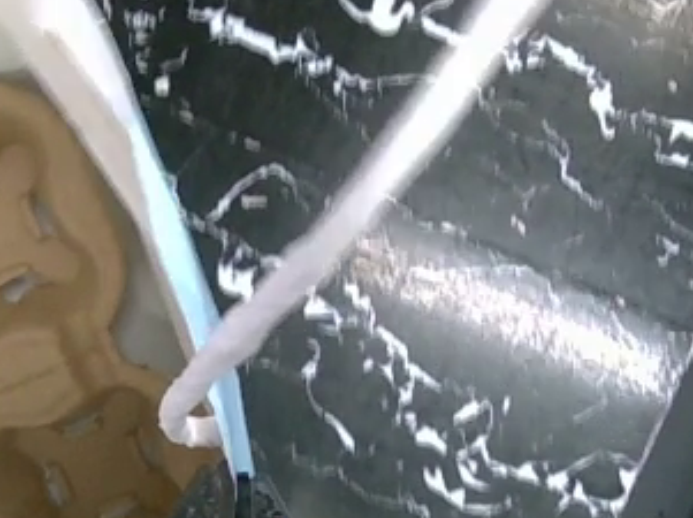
<question>How far do you reckon pixel (595,180) is from pixel (90,261)?
A: 14 cm B: 22 cm</question>
<answer>B</answer>
<question>distance camera pixel (90,261)
A: 33 cm B: 71 cm C: 7 cm D: 16 cm</question>
<answer>A</answer>
<question>Checking: how far is pixel (666,150) from my camera right now?
A: 22 cm B: 41 cm</question>
<answer>B</answer>
<question>quick q: pixel (408,507) under 17 cm from the cam?
A: Yes B: No</question>
<answer>B</answer>
<question>Camera distance of pixel (595,180)?
A: 40 cm B: 88 cm C: 19 cm</question>
<answer>A</answer>
<question>From where this photo was taken, how far away is pixel (684,265)?
A: 40 cm B: 89 cm</question>
<answer>A</answer>
<question>does the camera sit more than 68 cm from pixel (364,332)
A: Yes B: No</question>
<answer>B</answer>
